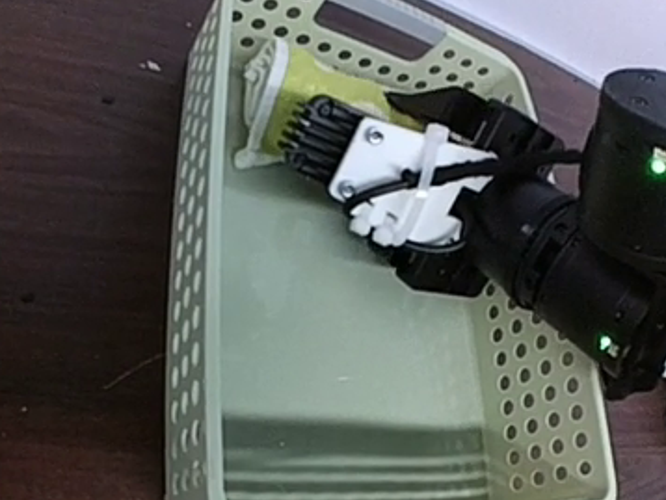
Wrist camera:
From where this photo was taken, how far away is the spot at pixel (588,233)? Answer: 9.0 in
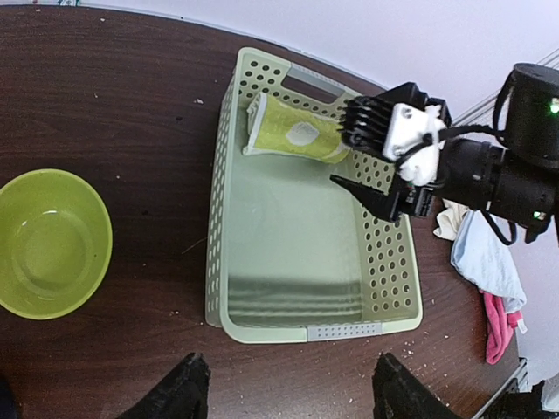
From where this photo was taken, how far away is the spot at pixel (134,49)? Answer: 12.2 in
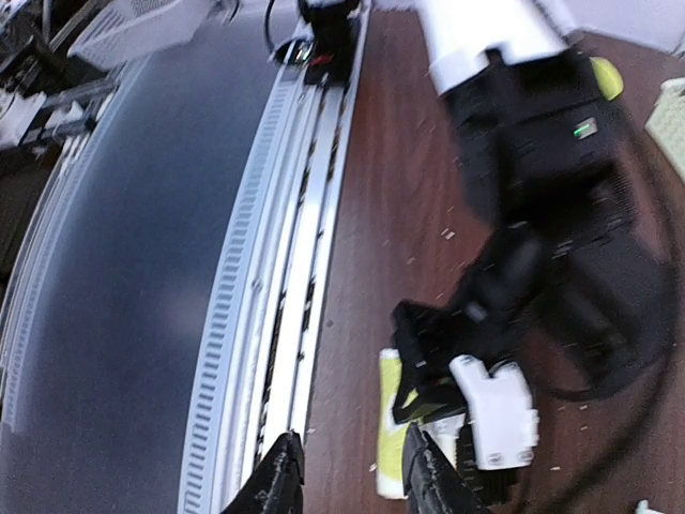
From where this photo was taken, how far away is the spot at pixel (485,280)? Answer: 8.0 in
